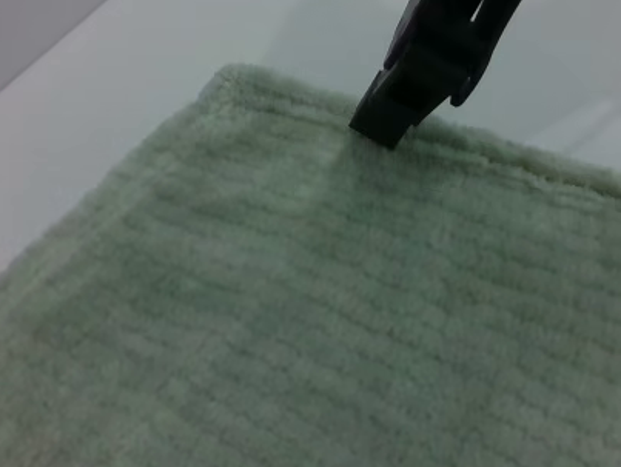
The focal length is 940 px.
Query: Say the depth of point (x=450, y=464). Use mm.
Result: 257 millimeters.
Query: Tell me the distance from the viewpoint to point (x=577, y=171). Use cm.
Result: 31.7 centimeters.
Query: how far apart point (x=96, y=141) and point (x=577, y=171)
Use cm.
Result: 19.3 centimeters.
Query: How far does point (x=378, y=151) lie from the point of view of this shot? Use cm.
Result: 34.5 centimeters.
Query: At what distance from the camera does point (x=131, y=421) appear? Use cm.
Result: 28.4 centimeters.
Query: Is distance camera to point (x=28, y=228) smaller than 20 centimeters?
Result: Nope.
